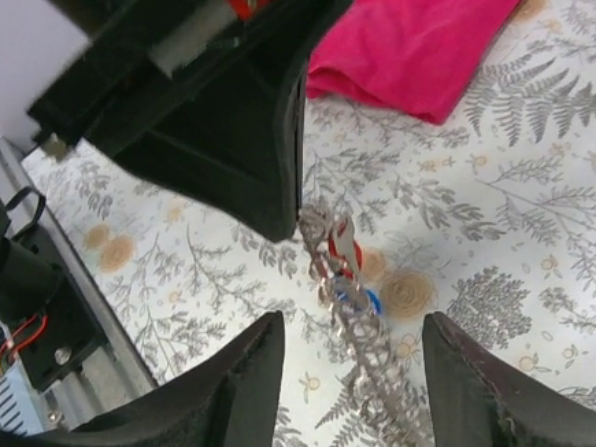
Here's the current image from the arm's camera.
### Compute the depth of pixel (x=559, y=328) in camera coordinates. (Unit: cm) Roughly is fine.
32 centimetres.

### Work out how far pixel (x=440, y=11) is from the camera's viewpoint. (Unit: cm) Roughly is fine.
50 centimetres.

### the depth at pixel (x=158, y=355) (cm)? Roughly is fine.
44 centimetres.

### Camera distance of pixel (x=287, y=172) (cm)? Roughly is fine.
20 centimetres.

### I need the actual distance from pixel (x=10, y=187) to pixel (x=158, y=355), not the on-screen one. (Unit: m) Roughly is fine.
0.35 metres.

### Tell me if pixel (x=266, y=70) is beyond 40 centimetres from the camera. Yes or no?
No.

